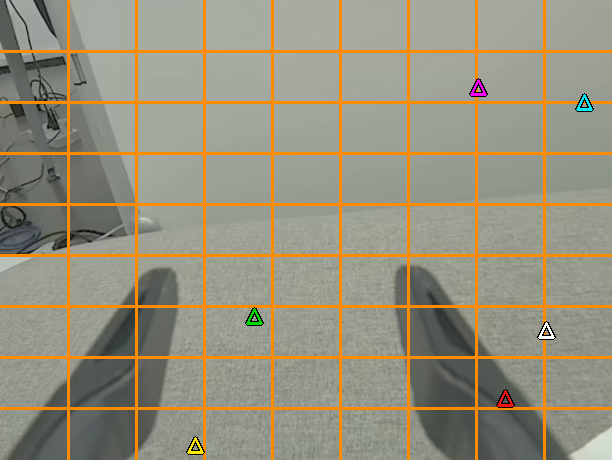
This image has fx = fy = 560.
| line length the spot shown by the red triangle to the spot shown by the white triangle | 21 cm |
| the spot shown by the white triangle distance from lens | 27 cm |
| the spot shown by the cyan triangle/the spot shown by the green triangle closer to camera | the spot shown by the green triangle |
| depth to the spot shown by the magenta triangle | 59 cm |
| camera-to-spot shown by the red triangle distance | 8 cm |
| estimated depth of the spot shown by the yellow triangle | 24 cm |
